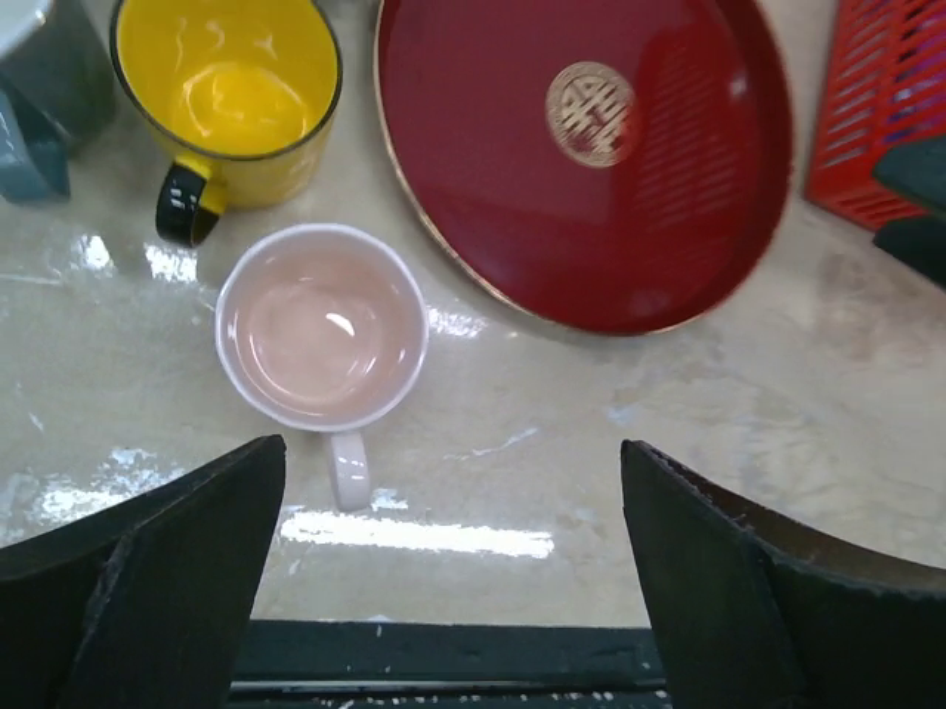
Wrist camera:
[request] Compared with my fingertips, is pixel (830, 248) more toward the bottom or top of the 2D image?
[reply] top
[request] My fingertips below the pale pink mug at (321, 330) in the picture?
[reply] yes
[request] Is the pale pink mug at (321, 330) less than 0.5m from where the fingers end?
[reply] yes
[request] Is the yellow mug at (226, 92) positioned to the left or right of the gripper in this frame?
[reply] left
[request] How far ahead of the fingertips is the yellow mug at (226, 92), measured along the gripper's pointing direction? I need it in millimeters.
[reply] around 209mm
